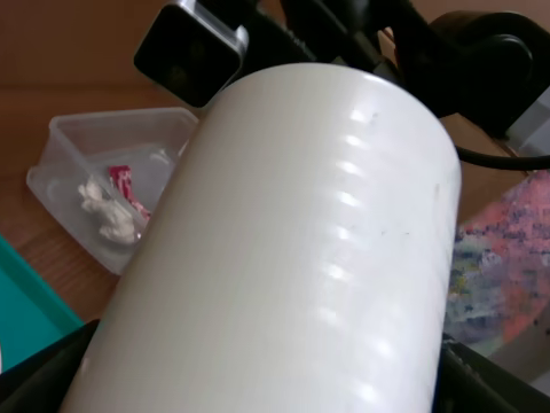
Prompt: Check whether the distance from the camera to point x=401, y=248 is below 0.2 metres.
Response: Yep.

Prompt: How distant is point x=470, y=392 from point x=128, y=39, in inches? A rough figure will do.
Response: Around 32 inches.

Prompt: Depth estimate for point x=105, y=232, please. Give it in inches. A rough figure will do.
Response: Roughly 19 inches from the viewpoint.

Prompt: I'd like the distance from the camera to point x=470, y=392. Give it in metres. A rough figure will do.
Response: 0.07 metres, roughly.

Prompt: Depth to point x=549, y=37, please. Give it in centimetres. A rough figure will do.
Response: Depth: 20 centimetres.

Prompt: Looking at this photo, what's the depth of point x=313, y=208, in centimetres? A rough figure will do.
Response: It's 7 centimetres away.

